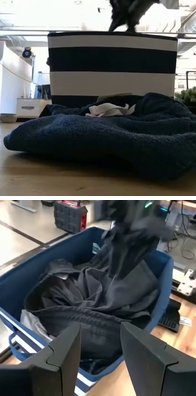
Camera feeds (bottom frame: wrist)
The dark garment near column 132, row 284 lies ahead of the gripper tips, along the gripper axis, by 24.9 cm.
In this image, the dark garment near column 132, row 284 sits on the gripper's right.
